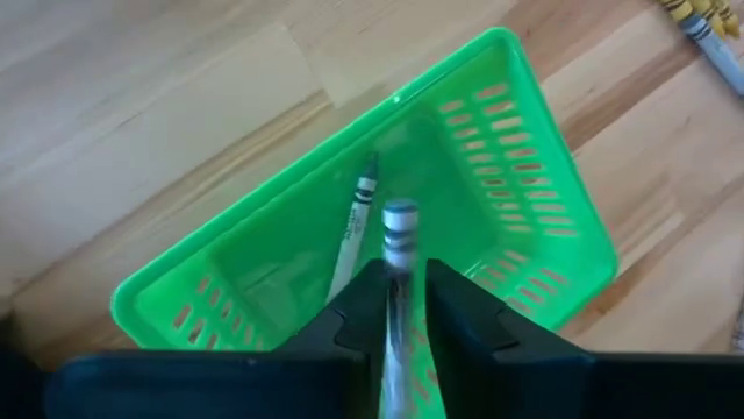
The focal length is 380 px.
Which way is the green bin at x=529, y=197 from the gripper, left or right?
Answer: Right
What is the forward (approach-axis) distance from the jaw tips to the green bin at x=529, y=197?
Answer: Roughly 0.061 m
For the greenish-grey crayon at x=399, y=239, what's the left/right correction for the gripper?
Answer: Left 0.004 m
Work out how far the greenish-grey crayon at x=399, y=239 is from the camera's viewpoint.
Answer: Roughly 0.100 m
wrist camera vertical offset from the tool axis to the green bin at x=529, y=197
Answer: Up 0.005 m
